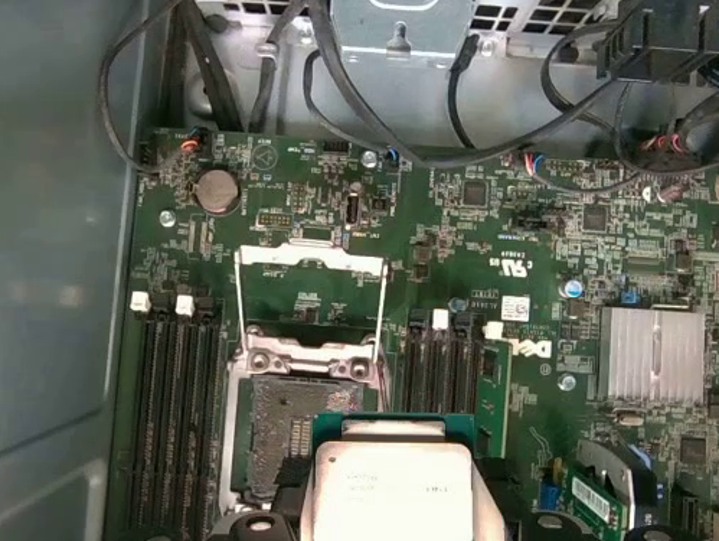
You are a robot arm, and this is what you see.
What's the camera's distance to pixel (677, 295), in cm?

About 26.9 cm.

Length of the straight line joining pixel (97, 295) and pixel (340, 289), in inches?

About 4.2 in.

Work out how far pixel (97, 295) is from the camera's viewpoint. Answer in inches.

About 9.8 in.

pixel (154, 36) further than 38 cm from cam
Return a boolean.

False

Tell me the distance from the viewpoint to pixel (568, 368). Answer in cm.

About 26.9 cm.

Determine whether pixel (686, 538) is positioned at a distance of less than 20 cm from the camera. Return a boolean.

True

